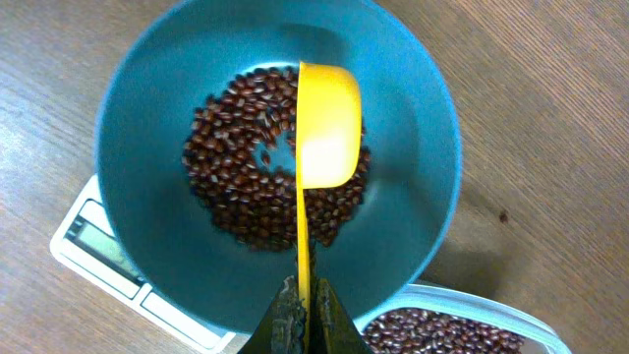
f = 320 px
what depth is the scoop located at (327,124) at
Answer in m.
0.136 meters.

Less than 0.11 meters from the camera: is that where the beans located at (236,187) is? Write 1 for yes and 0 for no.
0

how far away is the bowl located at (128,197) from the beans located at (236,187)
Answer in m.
0.063 meters.

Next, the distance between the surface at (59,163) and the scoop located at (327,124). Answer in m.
0.225 meters.

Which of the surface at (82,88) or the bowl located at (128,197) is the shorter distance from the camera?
The bowl located at (128,197).

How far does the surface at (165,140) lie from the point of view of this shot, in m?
0.186 meters.

